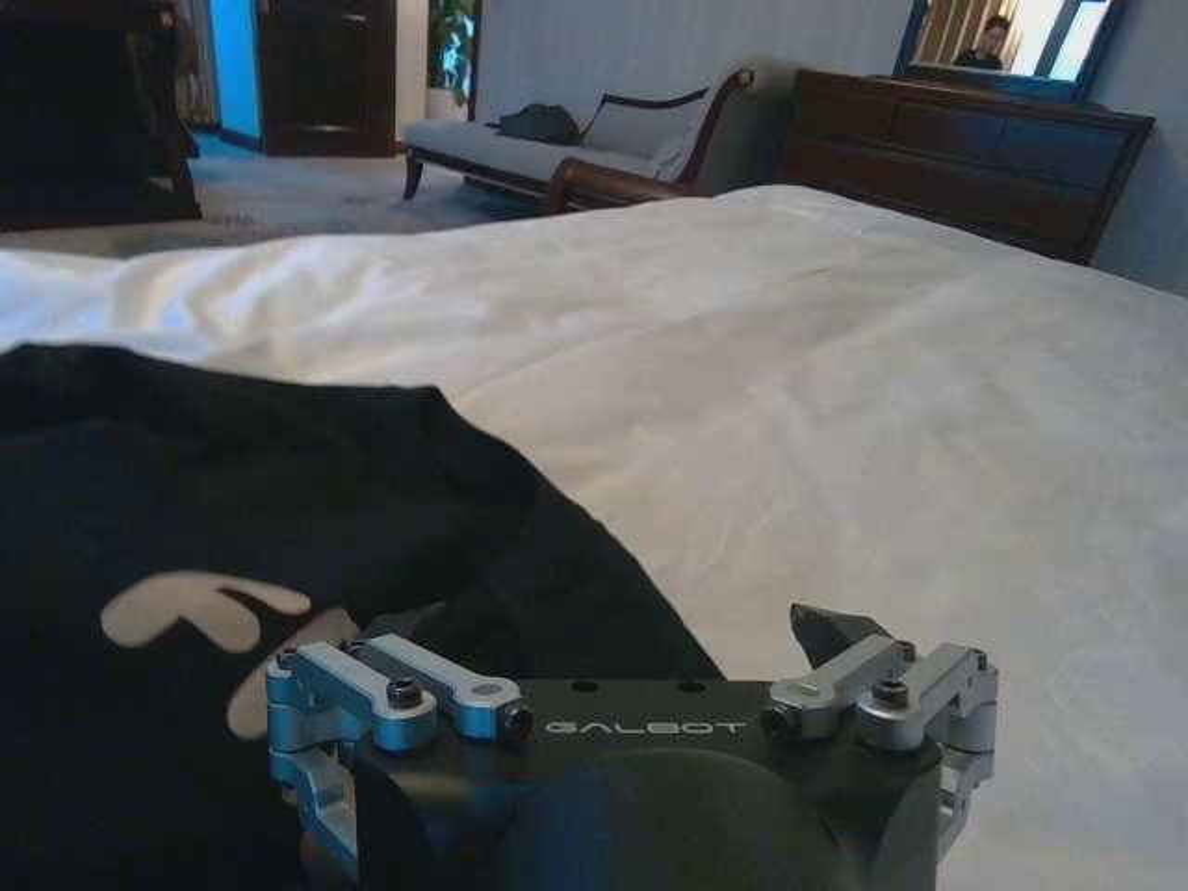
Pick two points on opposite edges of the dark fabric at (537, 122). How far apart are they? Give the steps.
Actual size ≈ 39.2 cm
Endpoints: (500, 119), (578, 127)
Apparent size = sqrt((578 - 500)^2 + (127 - 119)^2) = 78 px
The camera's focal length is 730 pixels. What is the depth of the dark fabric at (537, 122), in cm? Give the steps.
Depth = focal length * actual size / apparent size = 730 * 39.2 / 78 = 366.9 cm
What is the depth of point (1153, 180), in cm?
252.9
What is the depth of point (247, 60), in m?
4.007
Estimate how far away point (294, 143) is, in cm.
425.5
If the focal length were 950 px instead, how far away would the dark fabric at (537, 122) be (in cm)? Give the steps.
Depth = focal length * actual size / apparent size = 950 * 39.2 / 78 = 477.4 cm
